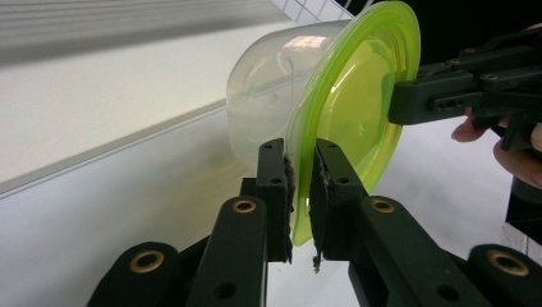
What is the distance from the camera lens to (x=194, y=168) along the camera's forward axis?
0.200 metres

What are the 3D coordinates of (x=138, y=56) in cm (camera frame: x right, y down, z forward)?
(-10.6, -7.8, 22.2)

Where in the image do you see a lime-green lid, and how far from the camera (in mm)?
(357,96), 145 mm

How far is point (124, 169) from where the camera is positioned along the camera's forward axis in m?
0.179

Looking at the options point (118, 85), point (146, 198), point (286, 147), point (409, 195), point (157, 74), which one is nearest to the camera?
point (286, 147)

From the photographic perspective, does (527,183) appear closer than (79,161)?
No

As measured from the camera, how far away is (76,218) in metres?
0.153

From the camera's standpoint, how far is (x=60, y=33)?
20.4 cm

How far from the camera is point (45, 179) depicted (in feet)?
0.512

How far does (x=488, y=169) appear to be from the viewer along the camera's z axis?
1.181 feet

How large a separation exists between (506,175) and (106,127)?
0.467 metres

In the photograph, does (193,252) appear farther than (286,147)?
No

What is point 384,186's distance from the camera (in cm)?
26.5

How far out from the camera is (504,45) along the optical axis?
0.167 m

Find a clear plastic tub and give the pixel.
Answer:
[269, 82]

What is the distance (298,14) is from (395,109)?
291 mm

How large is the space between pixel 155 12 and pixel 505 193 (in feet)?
1.474

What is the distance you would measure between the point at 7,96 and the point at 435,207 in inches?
13.76

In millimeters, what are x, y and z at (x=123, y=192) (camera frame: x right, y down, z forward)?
(-91, 24, 171)
